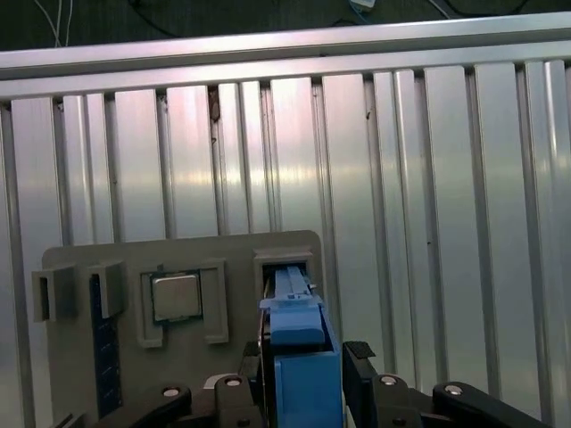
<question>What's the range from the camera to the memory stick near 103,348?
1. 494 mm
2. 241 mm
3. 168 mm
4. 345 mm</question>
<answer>2.</answer>
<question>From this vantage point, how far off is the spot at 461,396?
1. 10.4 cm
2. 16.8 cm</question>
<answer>1.</answer>
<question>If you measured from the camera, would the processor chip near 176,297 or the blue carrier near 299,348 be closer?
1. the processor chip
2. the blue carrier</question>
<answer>2.</answer>
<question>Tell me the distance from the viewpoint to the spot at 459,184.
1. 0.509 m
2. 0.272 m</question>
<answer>2.</answer>
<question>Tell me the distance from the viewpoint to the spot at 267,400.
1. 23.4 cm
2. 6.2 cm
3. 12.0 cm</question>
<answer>3.</answer>
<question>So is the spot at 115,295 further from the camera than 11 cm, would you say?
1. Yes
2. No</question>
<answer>1.</answer>
